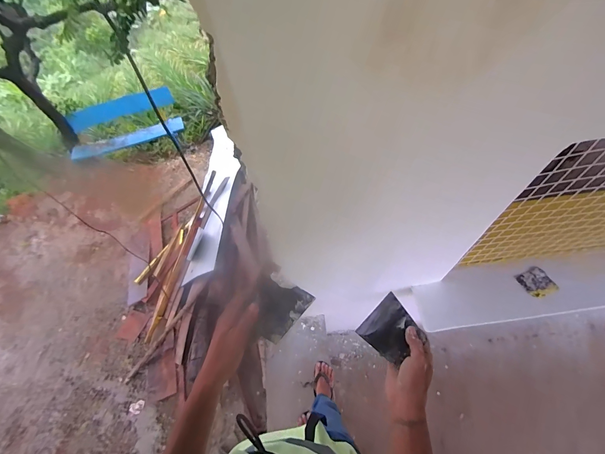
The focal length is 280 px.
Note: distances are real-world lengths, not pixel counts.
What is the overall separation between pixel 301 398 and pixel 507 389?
1250mm

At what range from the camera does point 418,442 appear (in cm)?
41.0

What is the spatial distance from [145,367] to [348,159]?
2.378 m

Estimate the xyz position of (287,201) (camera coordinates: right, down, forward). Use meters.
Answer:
(-0.072, -0.128, 1.403)

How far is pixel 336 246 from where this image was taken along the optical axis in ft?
4.716

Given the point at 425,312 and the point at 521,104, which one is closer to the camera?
the point at 521,104

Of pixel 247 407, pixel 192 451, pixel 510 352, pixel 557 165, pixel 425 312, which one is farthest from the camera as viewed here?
pixel 247 407

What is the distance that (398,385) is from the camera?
0.445m

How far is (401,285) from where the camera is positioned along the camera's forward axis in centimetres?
132.5

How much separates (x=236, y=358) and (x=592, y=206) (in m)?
1.239

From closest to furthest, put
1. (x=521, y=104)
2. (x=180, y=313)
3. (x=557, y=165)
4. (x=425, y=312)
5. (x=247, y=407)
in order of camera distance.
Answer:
1. (x=557, y=165)
2. (x=521, y=104)
3. (x=425, y=312)
4. (x=247, y=407)
5. (x=180, y=313)

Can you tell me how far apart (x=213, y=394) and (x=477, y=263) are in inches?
50.71

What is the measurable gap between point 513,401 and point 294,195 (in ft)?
5.601

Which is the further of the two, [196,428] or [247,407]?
[247,407]

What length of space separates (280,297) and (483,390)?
1.874 m

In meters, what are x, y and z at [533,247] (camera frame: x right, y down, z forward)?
(0.974, 0.083, 1.198)

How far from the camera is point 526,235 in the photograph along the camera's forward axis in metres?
1.118

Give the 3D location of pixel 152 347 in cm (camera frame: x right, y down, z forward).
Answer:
(-127.9, 102.3, 242.4)

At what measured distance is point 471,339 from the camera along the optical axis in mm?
1834

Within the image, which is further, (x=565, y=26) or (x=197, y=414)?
(x=565, y=26)

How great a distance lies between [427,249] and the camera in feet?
3.964

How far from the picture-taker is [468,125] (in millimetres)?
1184

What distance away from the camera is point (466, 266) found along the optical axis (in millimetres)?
1310
